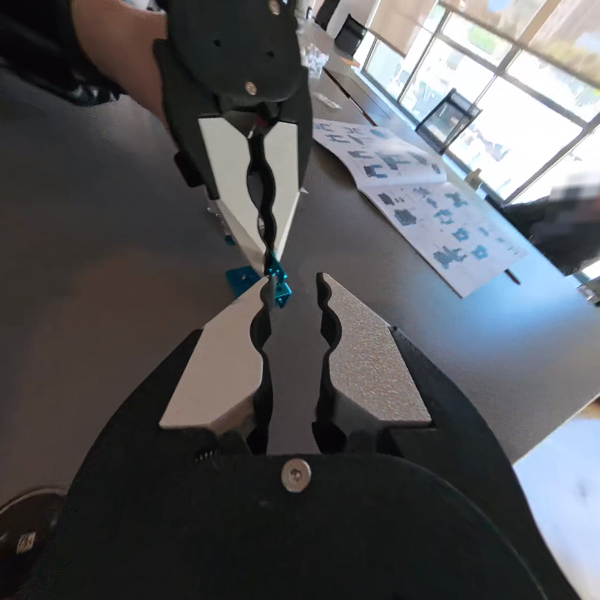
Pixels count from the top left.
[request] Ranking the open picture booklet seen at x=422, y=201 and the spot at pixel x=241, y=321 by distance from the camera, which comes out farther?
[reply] The open picture booklet seen at x=422, y=201
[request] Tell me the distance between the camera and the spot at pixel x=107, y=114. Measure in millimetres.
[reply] About 272 mm
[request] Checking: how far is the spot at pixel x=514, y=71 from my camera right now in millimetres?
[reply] About 2766 mm
